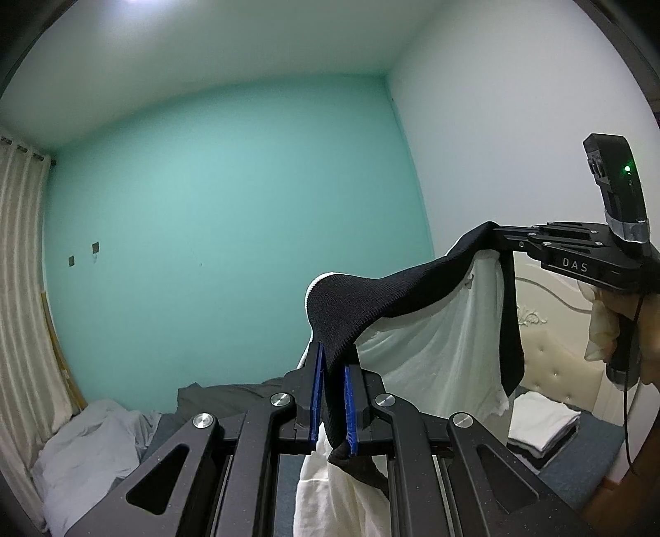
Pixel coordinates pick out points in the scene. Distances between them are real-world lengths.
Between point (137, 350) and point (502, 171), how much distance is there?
2259 mm

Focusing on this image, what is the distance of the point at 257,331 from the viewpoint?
1407mm

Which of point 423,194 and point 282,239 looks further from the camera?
point 423,194

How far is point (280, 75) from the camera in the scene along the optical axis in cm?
138.5

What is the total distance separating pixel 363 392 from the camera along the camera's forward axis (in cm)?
8.2

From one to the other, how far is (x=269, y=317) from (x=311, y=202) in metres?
0.72

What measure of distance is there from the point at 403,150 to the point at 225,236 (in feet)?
4.42

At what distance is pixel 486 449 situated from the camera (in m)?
0.05

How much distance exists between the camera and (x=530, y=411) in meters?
0.64

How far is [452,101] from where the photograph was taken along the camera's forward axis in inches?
42.37

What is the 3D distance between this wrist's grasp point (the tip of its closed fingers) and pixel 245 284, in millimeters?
1341

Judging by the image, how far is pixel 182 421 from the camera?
96.6cm

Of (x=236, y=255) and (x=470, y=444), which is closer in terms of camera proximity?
(x=470, y=444)

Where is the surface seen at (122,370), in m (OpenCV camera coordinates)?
(-1.348, 0.568, 1.156)

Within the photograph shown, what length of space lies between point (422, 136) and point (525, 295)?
1.20 m

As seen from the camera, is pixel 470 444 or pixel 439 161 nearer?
pixel 470 444

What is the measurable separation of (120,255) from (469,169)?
2.09 metres

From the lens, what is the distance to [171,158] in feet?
4.00

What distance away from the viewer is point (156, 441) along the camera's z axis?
96.0cm

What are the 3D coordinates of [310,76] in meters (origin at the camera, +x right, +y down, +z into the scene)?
(-0.154, -1.523, 1.433)

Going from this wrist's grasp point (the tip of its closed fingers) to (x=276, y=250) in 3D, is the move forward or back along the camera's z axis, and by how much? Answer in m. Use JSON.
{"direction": "forward", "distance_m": 1.289}

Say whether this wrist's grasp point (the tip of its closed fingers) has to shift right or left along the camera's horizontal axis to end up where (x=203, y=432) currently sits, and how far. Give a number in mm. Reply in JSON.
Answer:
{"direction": "left", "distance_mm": 36}

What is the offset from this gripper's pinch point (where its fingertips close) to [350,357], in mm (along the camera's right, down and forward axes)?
(8, -5, -31)

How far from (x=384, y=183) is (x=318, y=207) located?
49.1 centimetres

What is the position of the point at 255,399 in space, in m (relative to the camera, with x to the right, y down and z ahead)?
(-0.399, 0.614, 1.197)
